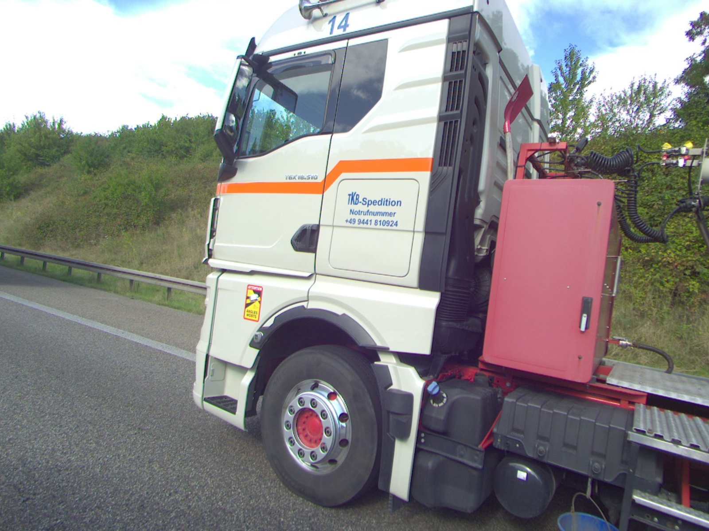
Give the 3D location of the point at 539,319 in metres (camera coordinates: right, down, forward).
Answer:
(1.04, 0.29, 2.40)

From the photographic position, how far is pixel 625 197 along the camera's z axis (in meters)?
2.22

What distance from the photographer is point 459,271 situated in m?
2.39

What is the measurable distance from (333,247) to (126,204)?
26.8 m

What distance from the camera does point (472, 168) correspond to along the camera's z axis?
2.39 meters

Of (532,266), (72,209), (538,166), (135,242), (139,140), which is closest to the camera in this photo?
(532,266)

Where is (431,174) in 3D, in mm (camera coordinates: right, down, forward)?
(453, -510, 2530)

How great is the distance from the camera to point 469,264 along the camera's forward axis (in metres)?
2.54

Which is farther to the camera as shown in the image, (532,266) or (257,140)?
(257,140)

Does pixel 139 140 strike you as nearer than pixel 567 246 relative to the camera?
No

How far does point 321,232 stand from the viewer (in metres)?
2.95

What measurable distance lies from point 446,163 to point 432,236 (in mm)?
408

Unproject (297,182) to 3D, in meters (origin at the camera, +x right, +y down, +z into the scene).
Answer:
(-0.39, -0.56, 3.11)

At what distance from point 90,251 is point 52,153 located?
117 feet

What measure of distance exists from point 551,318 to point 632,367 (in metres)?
1.37

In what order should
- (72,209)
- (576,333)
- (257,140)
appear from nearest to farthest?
1. (576,333)
2. (257,140)
3. (72,209)

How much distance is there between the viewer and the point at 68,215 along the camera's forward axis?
88.6 feet

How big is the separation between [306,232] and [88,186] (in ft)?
123

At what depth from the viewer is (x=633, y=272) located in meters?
2.27

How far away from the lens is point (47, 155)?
50.9 metres

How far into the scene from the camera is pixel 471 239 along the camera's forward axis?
245 centimetres

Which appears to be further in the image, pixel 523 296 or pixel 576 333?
pixel 523 296

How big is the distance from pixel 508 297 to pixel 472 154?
82 centimetres
